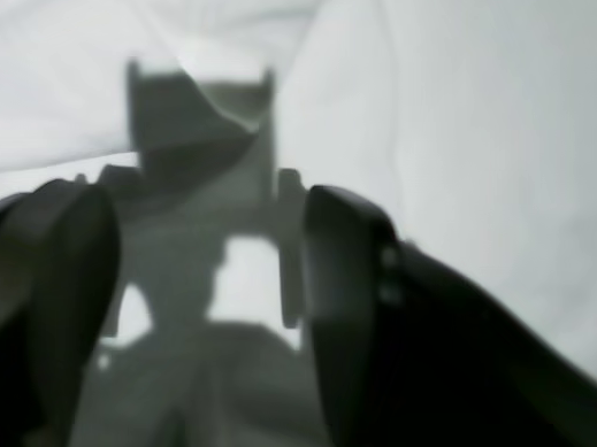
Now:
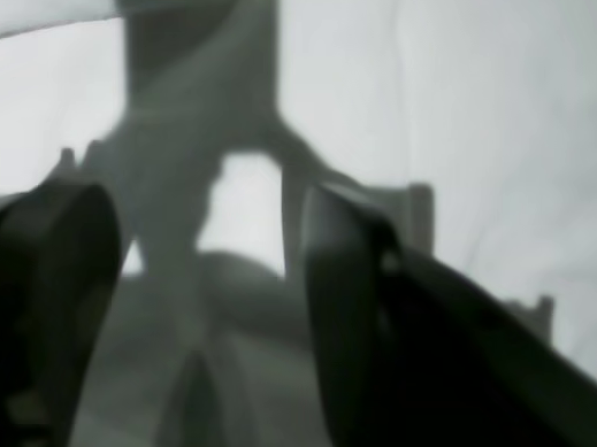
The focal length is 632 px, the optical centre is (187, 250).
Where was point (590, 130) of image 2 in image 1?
[573, 244]
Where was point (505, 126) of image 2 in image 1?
[495, 241]
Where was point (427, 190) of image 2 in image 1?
hidden
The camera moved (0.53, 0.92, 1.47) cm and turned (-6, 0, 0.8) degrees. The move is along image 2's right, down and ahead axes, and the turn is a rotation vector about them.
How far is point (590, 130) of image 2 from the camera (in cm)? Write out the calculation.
Match in image 1: (573, 244)
Lens distortion: small
Corrected for the turn = (573, 244) rotated by (6, 0, -0.8) degrees = (575, 172)
Shift in y = 172 - 130 = 42 px
Pixels from centre = 172 - 250 = -78 px
Depth = (focal length * move down - pixels from centre * move ahead) / shift = (632 * 0.92 - (-78) * 1.47) / 42 = (581.44 - (-114.66)) / 42 = 696.1 / 42 = 16.6 cm
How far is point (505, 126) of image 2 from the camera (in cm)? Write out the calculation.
Match in image 1: (495, 241)
Lens distortion: small
Corrected for the turn = (495, 241) rotated by (6, 0, -0.8) degrees = (497, 170)
Shift in y = 170 - 126 = 44 px
Pixels from centre = 170 - 250 = -80 px
Depth = (focal length * move down - pixels from centre * move ahead) / shift = (632 * 0.92 - (-80) * 1.47) / 44 = (581.44 - (-117.6)) / 44 = 699.04 / 44 = 15.9 cm
